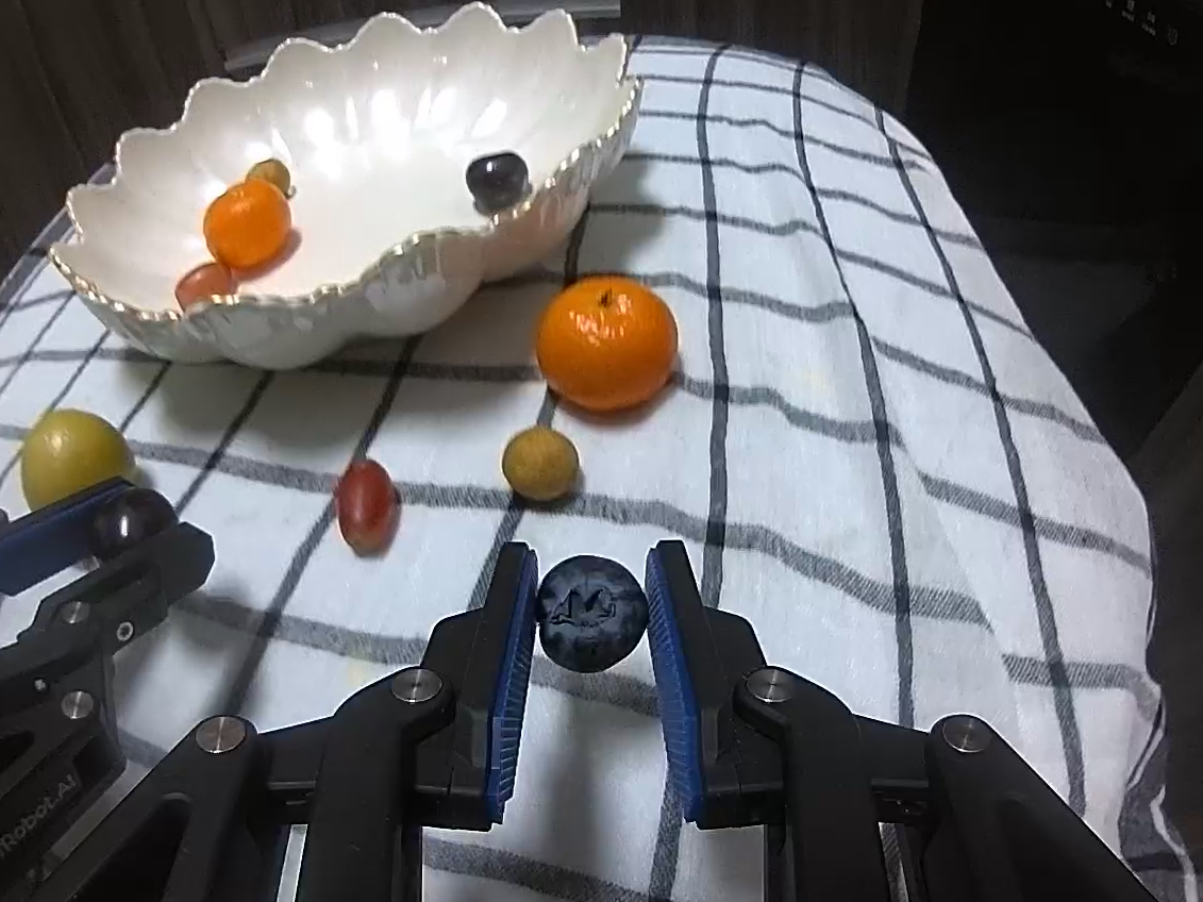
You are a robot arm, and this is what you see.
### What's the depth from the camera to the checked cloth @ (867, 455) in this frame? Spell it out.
eight inches

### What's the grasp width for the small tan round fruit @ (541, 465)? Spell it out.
one inch

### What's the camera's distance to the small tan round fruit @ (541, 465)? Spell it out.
seven inches

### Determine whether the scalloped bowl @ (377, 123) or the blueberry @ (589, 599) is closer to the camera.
the blueberry

